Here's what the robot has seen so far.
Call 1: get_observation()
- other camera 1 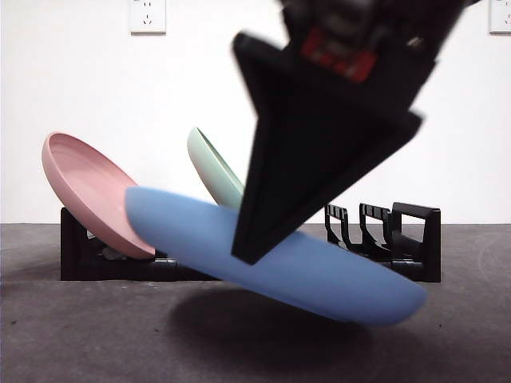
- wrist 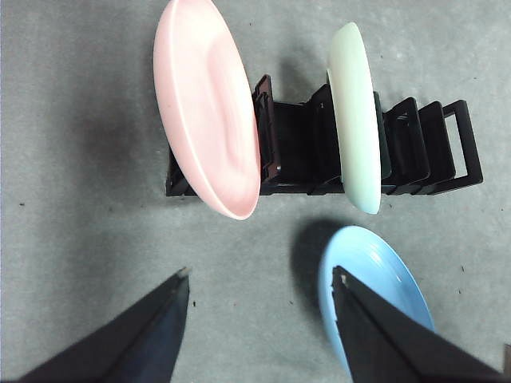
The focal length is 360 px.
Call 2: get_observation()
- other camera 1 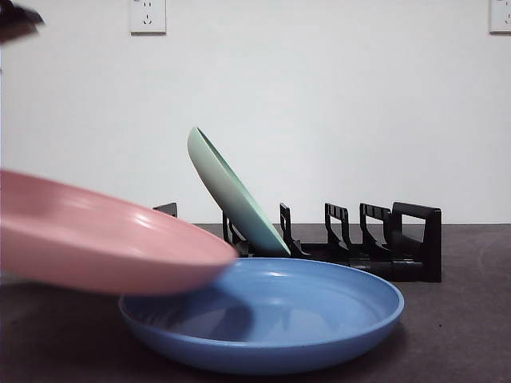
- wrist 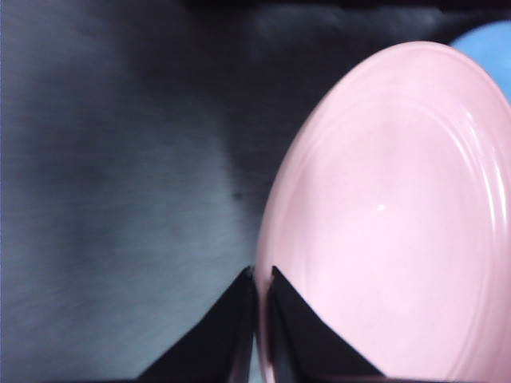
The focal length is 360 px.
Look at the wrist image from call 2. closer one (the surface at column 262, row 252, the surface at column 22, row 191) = The surface at column 262, row 252
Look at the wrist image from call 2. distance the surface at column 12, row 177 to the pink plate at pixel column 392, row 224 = 0.191 m
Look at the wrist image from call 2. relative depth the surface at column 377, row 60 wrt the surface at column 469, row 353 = -0.052 m
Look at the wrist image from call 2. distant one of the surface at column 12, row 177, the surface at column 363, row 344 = The surface at column 12, row 177
